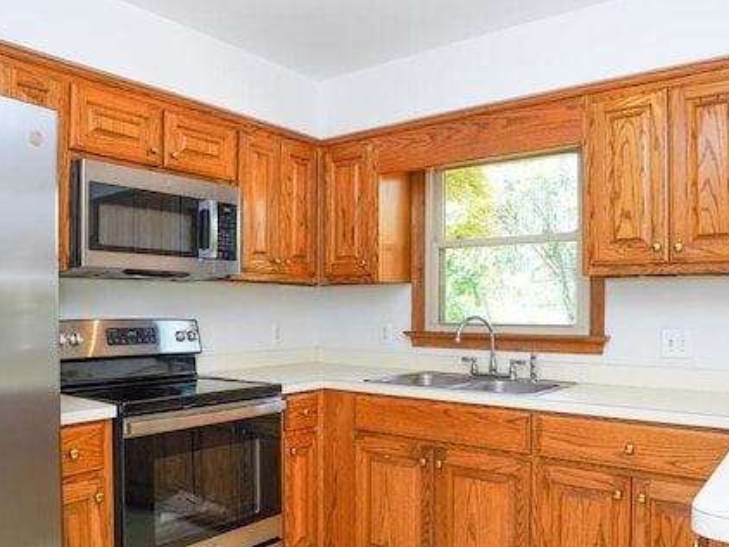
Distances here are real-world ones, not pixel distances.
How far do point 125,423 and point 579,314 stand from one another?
1.94 metres

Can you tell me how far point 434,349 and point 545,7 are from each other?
5.32ft

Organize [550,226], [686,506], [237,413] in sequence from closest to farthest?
1. [686,506]
2. [237,413]
3. [550,226]

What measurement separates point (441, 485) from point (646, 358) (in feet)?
3.29

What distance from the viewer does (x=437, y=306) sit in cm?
334

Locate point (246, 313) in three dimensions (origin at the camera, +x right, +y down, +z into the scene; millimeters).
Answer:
(-620, 215, 3358)

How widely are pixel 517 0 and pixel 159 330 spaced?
6.65 ft

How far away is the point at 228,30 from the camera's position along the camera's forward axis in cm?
289

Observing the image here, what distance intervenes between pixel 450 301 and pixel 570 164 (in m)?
0.89

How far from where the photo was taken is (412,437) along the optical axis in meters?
2.66

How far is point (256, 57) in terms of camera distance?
3158 mm

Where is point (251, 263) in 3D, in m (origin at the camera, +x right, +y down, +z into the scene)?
(-0.52, -0.04, 2.98)

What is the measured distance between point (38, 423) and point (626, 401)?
187 centimetres

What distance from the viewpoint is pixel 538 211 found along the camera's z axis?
303 cm

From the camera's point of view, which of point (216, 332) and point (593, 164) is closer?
point (593, 164)

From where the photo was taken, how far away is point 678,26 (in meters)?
2.38

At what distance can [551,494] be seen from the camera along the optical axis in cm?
227

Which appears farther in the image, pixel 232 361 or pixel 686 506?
pixel 232 361

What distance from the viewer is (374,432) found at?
2784mm

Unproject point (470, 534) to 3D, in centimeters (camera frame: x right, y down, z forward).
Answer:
(43, 105, 247)

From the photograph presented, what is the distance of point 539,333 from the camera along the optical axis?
2.92 metres

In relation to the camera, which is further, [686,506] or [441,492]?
[441,492]

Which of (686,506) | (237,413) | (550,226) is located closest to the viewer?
(686,506)
